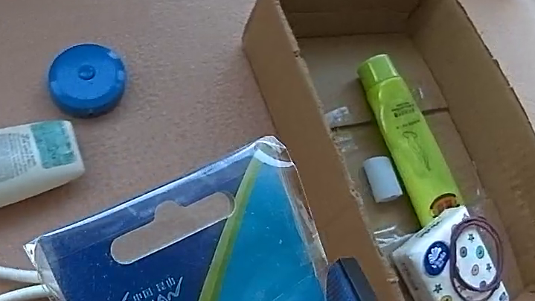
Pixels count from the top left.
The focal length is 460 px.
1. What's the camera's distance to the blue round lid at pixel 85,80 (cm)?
27.5
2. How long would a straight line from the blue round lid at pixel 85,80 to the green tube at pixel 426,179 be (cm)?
23.3
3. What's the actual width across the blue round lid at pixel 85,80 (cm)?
5.0
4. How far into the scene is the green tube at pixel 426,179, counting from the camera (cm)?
28.9
